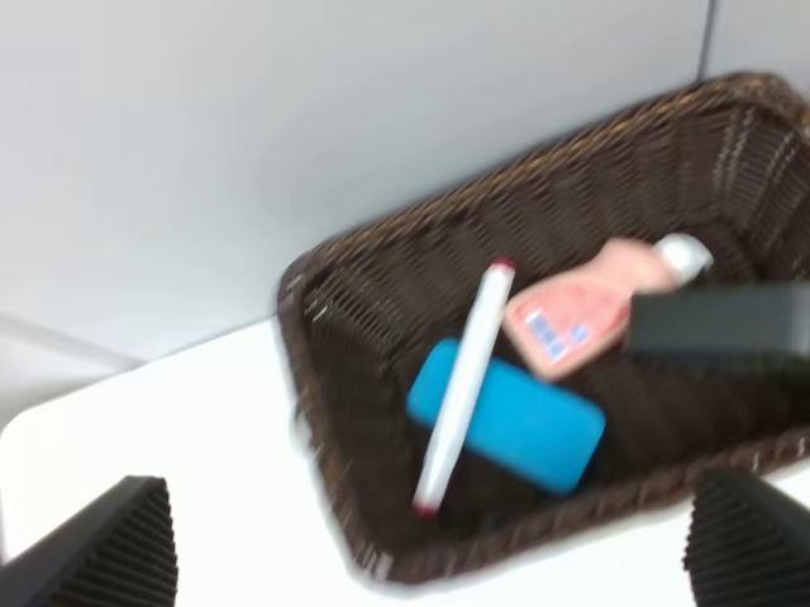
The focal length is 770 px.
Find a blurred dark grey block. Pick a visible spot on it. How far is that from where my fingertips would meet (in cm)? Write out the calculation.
Where the fingertips would meet: pixel (433, 495), depth ≈ 12.4 cm
Blurred dark grey block: pixel (722, 323), depth ≈ 35.7 cm
Forward = object depth - fingertip depth = 35.7 - 12.4 = 23.3 cm
Right of the fingertips ≈ 14.0 cm
Down from the fingertips ≈ -2.3 cm
Total distance = √(forward² + right² + down²) = √(23.3² + 14.0² + (-2.3)²) = 27.3 cm
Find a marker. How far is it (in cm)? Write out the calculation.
Position in the image: (465, 386)
Edges: (424, 512), (502, 263)
Span in pixels = √((502 - 424)² + (512 - 263)²) = 261 px
Real span ≈ 14.8 cm
Distance = focal length × real span / span in pixels = 770 × 14.8 / 261 = 43.7 cm
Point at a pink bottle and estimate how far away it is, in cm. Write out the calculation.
Position in the image: (576, 310)
Edges: (517, 349), (696, 240)
Span in pixels = √((696 - 517)² + (349 - 240)²) = 210 px
Real span ≈ 11.5 cm
Distance = focal length × real span / span in pixels = 770 × 11.5 / 210 = 42.2 cm
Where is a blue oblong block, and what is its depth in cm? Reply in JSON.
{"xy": [525, 436], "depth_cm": 42.9}
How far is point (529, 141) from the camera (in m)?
0.41
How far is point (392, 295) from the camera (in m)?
0.47
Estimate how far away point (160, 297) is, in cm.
46.3
